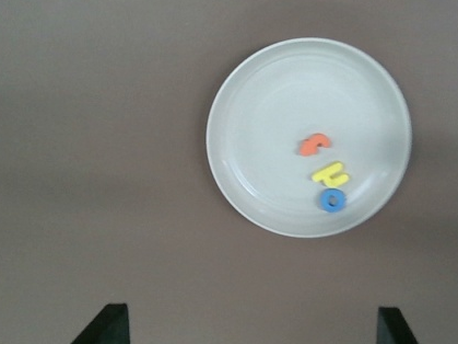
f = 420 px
<question>Along the tool's pointing axis, how far past the tip is the plate seen at (x=259, y=115)?</question>
<answer>26.9 centimeters.</answer>
<question>Can you confirm the jaws are lined up with the plate seen at (x=259, y=115) to within 3 centimeters?</question>
<answer>No.</answer>
